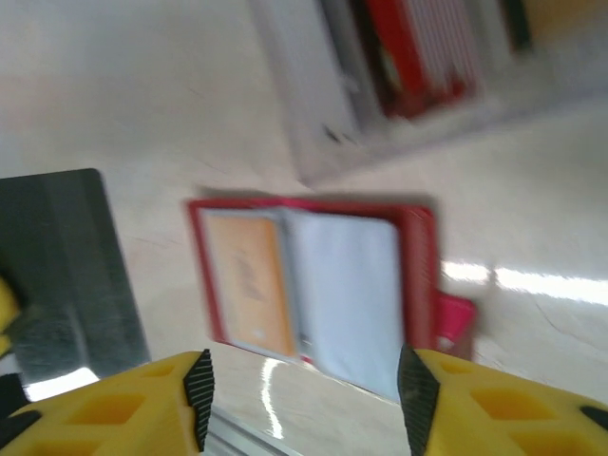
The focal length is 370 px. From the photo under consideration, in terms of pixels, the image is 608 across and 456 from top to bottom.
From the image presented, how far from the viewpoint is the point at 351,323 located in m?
0.194

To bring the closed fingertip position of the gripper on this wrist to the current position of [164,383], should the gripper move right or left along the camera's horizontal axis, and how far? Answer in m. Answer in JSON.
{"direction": "left", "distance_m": 0.028}

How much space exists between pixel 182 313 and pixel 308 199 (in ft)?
0.594

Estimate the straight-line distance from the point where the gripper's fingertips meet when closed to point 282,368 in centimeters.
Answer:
17.3

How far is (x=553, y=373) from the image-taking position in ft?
0.485

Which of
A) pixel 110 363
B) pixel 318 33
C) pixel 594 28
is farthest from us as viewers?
pixel 318 33

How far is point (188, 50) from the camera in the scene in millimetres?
214

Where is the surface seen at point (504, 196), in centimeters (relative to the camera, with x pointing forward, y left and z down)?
(13.8, -7.6, -1.2)

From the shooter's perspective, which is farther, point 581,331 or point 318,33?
point 318,33

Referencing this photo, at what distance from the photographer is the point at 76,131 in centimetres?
32.9

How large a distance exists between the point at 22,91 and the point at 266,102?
0.326m

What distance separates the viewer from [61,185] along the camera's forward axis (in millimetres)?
119

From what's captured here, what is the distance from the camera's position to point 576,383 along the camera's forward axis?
0.471ft

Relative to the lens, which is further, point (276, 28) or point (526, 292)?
point (276, 28)

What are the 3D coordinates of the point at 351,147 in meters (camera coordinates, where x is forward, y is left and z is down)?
(0.170, -0.024, -0.037)

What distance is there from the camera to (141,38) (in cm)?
23.5

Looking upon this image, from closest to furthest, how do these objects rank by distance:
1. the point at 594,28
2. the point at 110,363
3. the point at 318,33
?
the point at 594,28
the point at 110,363
the point at 318,33

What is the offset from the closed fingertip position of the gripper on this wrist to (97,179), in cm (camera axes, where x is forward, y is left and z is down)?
(2.6, 6.6, -5.1)

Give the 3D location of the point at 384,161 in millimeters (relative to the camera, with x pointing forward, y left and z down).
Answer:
(163, -37, -30)

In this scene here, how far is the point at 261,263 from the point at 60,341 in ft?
0.349

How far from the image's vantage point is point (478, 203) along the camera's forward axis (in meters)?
0.145

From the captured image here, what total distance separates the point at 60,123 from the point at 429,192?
0.345m

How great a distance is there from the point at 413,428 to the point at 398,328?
0.096m

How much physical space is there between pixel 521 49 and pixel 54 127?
1.268ft

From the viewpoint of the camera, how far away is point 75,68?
29.6 cm

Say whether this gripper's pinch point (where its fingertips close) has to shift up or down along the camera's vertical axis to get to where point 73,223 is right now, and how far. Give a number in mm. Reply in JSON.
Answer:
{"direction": "up", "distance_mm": 37}

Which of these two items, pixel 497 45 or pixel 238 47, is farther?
pixel 238 47
